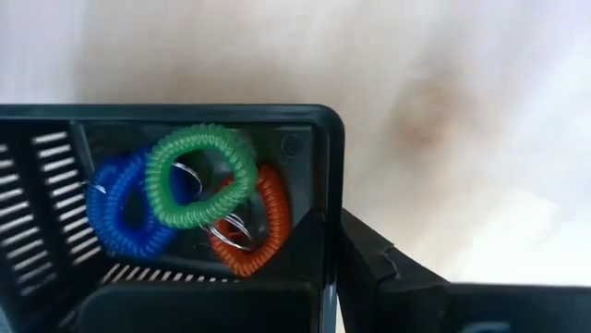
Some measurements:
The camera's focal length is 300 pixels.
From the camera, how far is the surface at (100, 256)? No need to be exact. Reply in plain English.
Seen from the camera, the surface at (100, 256) lies at a depth of 18 cm.

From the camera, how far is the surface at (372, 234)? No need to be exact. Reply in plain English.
Seen from the camera, the surface at (372, 234) lies at a depth of 8 cm.

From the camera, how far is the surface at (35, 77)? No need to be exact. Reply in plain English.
Seen from the camera, the surface at (35, 77) lies at a depth of 15 cm.

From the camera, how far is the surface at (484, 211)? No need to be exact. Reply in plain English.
Seen from the camera, the surface at (484, 211) lies at a depth of 15 cm.

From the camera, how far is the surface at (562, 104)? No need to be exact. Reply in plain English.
Seen from the camera, the surface at (562, 104) lies at a depth of 12 cm.

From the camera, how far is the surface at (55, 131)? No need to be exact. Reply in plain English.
Seen from the camera, the surface at (55, 131) lies at a depth of 15 cm.

